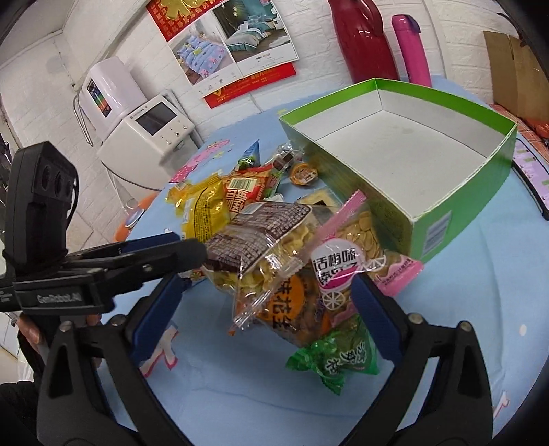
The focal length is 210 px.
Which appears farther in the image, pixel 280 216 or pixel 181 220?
pixel 181 220

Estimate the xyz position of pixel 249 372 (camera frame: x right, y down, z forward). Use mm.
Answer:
(-12, 129, 138)

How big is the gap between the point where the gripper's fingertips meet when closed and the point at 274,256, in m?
0.01

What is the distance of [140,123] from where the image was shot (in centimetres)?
61.0

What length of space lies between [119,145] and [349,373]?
37.04 inches

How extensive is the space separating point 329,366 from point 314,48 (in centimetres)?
69.1

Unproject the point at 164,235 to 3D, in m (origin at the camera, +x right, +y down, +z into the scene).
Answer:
(-0.097, 0.019, 0.188)

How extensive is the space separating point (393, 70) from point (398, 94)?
19.4cm

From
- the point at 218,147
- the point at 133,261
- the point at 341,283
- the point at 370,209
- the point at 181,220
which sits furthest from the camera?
the point at 218,147

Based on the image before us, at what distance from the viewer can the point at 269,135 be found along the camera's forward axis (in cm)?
47.6

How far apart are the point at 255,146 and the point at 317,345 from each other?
0.875ft

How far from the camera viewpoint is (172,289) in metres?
0.09

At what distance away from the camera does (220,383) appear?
0.453 ft

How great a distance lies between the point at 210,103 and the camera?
2.292ft

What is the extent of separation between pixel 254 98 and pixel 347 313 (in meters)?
0.71

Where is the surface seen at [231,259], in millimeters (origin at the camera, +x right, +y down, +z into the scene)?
(-23, 30, 141)

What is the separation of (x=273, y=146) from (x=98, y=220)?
974 millimetres

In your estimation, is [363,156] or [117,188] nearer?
[363,156]

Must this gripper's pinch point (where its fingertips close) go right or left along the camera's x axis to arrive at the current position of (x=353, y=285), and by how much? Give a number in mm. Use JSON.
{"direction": "right", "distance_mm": 46}

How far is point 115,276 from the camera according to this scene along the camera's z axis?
0.245 ft

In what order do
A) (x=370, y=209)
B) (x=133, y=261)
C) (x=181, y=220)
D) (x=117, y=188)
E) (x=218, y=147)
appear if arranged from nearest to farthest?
(x=133, y=261) → (x=370, y=209) → (x=181, y=220) → (x=218, y=147) → (x=117, y=188)

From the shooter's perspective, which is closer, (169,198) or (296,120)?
(296,120)

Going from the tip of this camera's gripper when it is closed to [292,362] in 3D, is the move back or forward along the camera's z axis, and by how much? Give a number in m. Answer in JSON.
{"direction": "back", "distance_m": 0.020}

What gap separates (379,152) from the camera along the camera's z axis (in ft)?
0.82

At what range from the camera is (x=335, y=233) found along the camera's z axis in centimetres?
14.0

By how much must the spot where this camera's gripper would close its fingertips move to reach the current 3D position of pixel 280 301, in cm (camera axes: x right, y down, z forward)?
(1.0, 2.2, 0.7)

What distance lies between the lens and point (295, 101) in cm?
61.0
